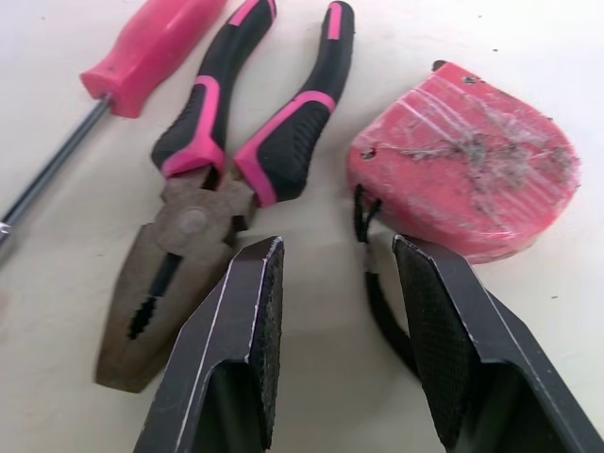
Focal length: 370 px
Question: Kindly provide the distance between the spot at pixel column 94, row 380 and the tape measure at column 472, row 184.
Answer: ~10.6 centimeters

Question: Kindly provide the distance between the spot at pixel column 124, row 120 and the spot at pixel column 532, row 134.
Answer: ~13.9 centimeters

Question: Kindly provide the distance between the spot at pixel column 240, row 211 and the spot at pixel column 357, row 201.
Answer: ~3.4 centimeters

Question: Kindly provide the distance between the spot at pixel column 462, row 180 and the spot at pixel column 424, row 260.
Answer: ~3.7 centimeters

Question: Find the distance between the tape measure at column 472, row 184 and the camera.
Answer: ~10.0 centimeters

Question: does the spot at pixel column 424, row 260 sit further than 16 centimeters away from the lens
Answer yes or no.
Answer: No

